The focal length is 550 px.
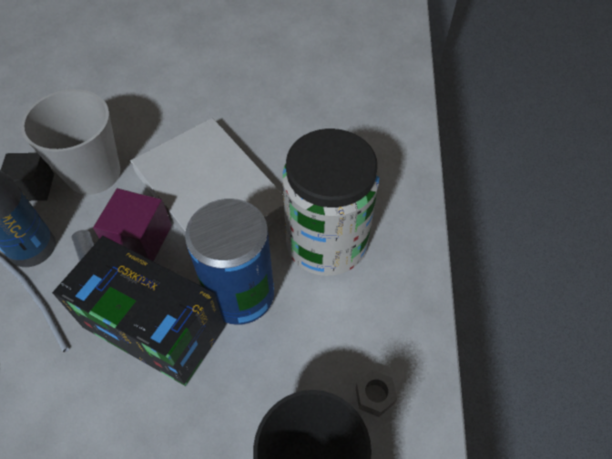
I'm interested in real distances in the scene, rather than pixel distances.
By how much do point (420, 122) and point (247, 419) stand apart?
0.400 metres

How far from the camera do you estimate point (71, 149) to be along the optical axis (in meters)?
0.534

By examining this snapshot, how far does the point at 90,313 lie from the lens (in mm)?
453

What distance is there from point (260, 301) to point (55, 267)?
0.729 feet

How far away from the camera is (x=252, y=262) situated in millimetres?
439

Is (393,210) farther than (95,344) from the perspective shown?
Yes

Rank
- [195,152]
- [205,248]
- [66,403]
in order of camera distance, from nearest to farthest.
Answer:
[205,248] → [66,403] → [195,152]

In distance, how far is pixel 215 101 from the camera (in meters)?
0.689

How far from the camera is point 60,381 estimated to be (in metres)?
0.501

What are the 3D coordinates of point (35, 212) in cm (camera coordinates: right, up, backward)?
(-26.0, 1.6, -53.6)

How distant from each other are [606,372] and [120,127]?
1.188 meters

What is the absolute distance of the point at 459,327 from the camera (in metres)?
1.325

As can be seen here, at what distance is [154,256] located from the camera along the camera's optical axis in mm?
565

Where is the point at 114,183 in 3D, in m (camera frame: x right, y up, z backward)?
(-0.213, 0.051, -0.619)

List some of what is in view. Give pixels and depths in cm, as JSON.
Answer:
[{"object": "cup", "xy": [72, 128], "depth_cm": 60.7}, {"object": "cube", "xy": [135, 222], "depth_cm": 53.3}, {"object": "can", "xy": [232, 258], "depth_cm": 42.9}]

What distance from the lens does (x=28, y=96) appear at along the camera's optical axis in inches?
27.28

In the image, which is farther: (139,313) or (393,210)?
(393,210)

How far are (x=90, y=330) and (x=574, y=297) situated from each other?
4.007 feet
